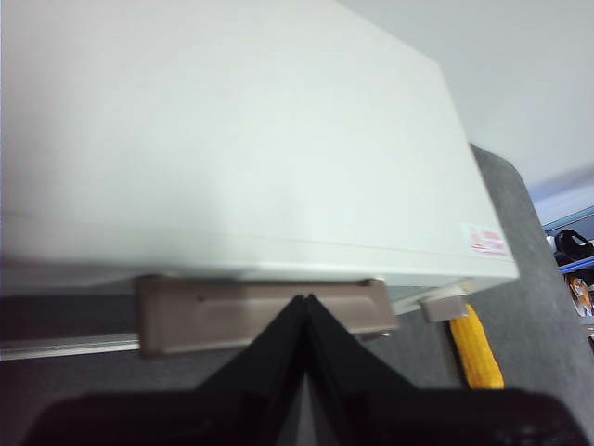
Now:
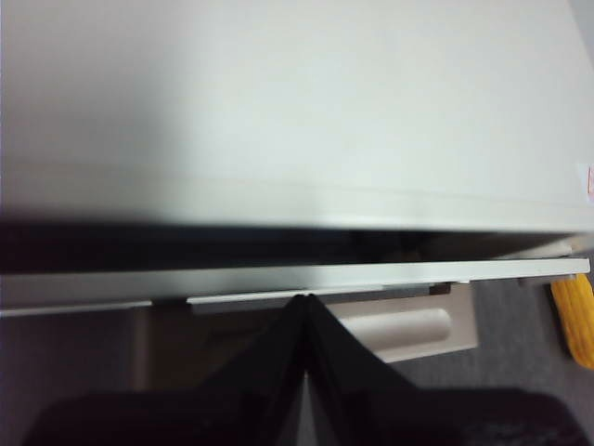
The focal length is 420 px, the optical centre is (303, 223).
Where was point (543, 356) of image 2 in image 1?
hidden
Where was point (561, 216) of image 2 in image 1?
[453, 262]
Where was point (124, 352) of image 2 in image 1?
hidden
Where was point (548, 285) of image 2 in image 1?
[447, 323]
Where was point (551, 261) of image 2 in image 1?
[448, 298]
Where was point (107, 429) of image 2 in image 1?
on the gripper
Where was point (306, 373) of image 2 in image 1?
on the gripper
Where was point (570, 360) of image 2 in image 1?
hidden
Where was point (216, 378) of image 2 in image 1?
on the gripper
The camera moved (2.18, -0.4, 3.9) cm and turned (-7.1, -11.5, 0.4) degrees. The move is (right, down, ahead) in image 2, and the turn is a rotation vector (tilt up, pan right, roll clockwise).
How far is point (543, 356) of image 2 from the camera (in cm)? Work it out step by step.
In image 1: hidden, so can't triangulate
Depth by eye ≈ 45.5 cm
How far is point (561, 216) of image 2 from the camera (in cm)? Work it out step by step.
In image 1: (453, 262)
Lens distortion: small
With the camera's turn undone = (453, 262) rotated by (7.1, 11.5, -0.4) degrees = (556, 209)
Disparity in y = 209 - 216 = -7 px, too small to triangulate
Depth by eye ≈ 19.1 cm
